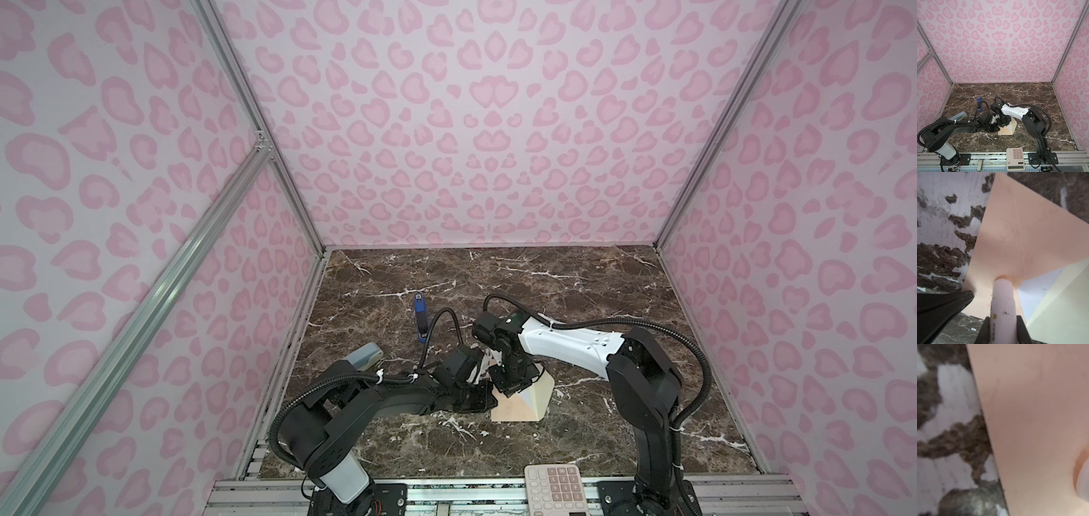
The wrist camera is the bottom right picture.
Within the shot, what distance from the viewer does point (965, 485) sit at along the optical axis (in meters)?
0.07

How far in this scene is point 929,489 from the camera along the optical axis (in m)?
0.07

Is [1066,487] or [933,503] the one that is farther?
[1066,487]

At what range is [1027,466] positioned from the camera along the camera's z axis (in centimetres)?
7.9

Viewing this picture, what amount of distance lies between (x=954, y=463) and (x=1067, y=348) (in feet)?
0.18

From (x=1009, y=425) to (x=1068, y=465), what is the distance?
0.03 metres

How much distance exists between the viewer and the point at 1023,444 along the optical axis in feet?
0.25

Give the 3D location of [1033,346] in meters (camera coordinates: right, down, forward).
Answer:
(0.011, -0.027, 0.075)

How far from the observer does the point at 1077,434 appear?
8.7cm

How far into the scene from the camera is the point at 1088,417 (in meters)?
0.09

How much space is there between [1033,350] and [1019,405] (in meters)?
0.02

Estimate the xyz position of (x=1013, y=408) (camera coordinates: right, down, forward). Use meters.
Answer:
(0.004, -0.007, 0.074)

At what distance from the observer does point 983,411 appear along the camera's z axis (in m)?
0.07

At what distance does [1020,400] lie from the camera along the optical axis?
7.5 cm

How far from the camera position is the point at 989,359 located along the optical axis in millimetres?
70

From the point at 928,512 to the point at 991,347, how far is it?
0.162 feet

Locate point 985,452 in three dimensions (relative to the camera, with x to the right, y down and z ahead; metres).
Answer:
(-0.005, 0.007, 0.073)
